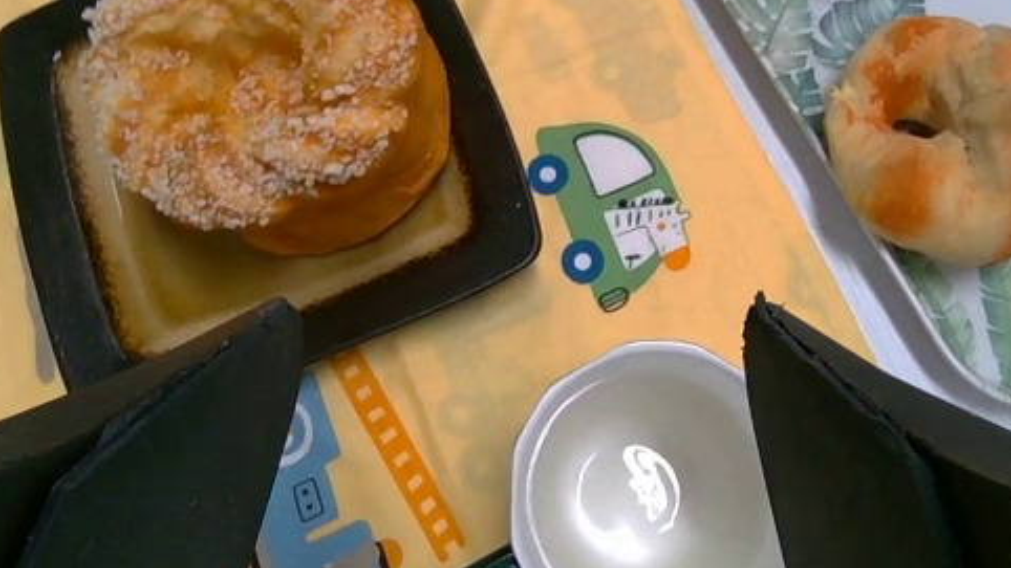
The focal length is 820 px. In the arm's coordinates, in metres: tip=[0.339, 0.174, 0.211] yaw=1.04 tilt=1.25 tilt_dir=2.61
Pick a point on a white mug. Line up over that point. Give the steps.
White mug: at (651, 501)
Where the gripper would land: (526, 395)
Offset right in the picture: about 0.046 m
Offset up in the picture: about -0.024 m
Picture right, in the arm's axes = (cos(yaw), sin(yaw)) = (cos(1.04), sin(1.04)) = (0.506, 0.862)
Picture up, in the arm's axes = (-sin(yaw), cos(yaw)) = (-0.862, 0.506)
Move = offset right * picture right + offset up * picture up = 0.046 * (0.506, 0.862) + (-0.024) * (-0.862, 0.506) = (0.044, 0.028) m
New position = tip + move = (0.339, 0.174) + (0.044, 0.028) = (0.383, 0.202) m
Distance to move = sqrt(0.044^2 + 0.028^2) = 0.052 m
Lined up before moving (within 0.02 m)? 0.052 >= 0.02, so no
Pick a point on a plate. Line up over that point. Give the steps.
Plate: at (493, 239)
Where the gripper would land: (526, 395)
Offset right in the picture: about -0.015 m
Offset up in the picture: about 0.076 m
Picture right, in the arm's axes = (cos(yaw), sin(yaw)) = (cos(1.04), sin(1.04)) = (0.506, 0.862)
Picture up, in the arm's axes = (-sin(yaw), cos(yaw)) = (-0.862, 0.506)
Move = offset right * picture right + offset up * picture up = -0.015 * (0.506, 0.862) + 0.076 * (-0.862, 0.506) = (-0.073, 0.026) m
New position = tip + move = (0.339, 0.174) + (-0.073, 0.026) = (0.266, 0.200) m
Distance to move = sqrt((-0.073)^2 + 0.026^2) = 0.077 m
Lined up before moving (within 0.02 m)? 0.077 >= 0.02, so no
